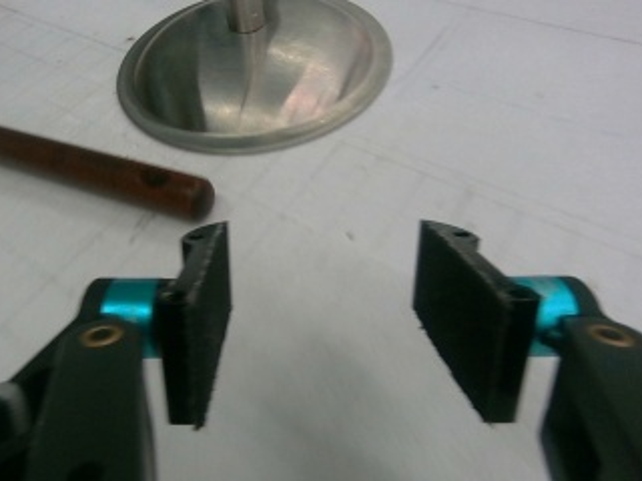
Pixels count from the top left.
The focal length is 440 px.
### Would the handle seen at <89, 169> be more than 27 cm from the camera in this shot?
no

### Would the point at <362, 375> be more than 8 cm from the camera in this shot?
yes

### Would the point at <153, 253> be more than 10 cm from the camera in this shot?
yes

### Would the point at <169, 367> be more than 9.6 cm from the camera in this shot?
no

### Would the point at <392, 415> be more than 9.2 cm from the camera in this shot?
yes

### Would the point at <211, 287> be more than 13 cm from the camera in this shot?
no

